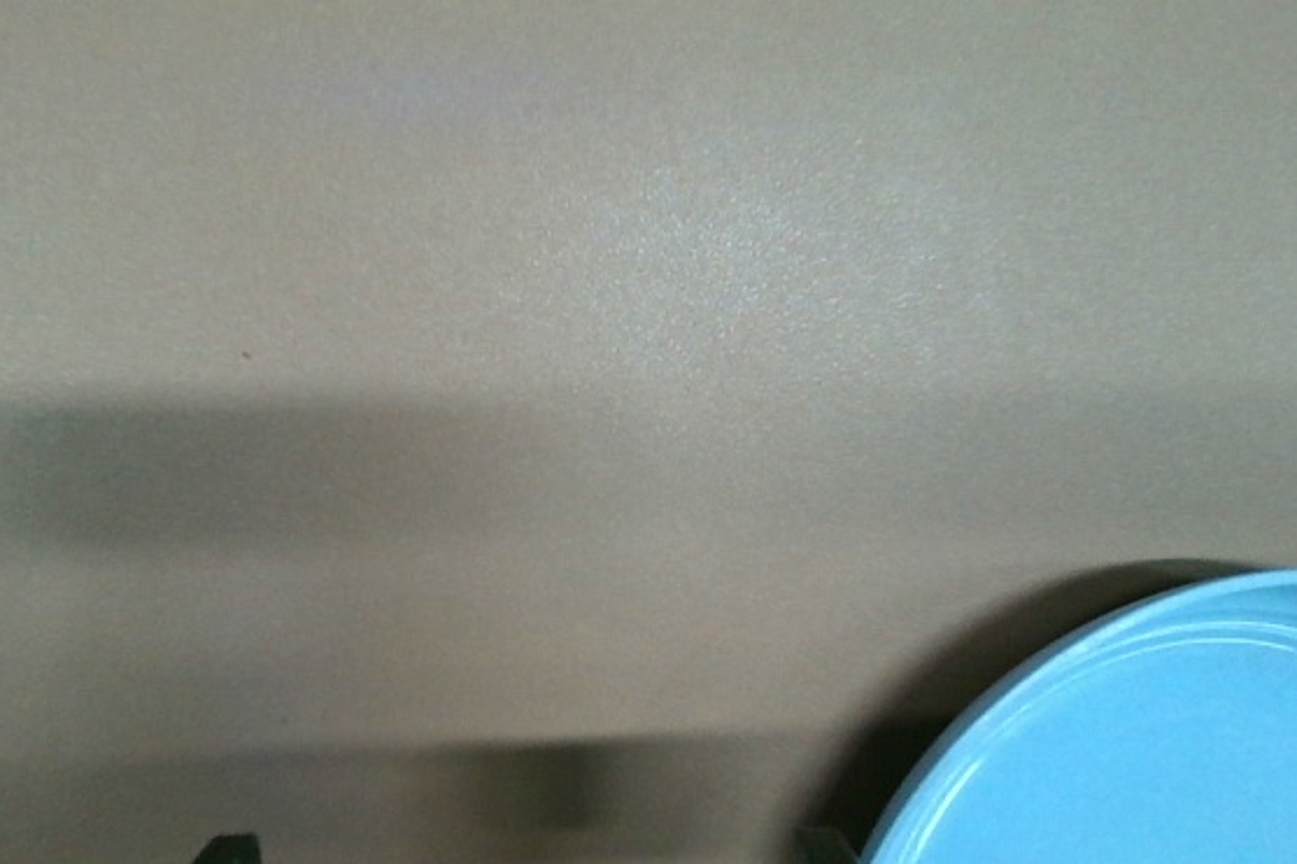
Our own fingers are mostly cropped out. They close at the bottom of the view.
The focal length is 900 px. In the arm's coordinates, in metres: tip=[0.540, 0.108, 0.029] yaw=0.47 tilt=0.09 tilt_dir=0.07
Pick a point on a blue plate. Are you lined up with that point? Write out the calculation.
Blue plate: at (1144, 746)
Going straight down, the gripper lands at: (525, 767)
Error right in the image ≈ 0.143 m
Error up in the image ≈ -0.001 m
Image right, in the arm's axes = (cos(yaw), sin(yaw)) = (cos(0.47), sin(0.47)) = (0.892, 0.453)
Image up, in the arm's axes = (-sin(yaw), cos(yaw)) = (-0.453, 0.892)
Move = error right · image right + error up · image up = 0.143 · (0.892, 0.453) + (-0.001) · (-0.453, 0.892) = (0.128, 0.064) m
New position = tip + move = (0.540, 0.108) + (0.128, 0.064) = (0.668, 0.172) m
Distance to move = √(0.128² + 0.064²) = 0.143 m
Lined up (within 0.02 m)? 0.143 ≥ 0.02, so no
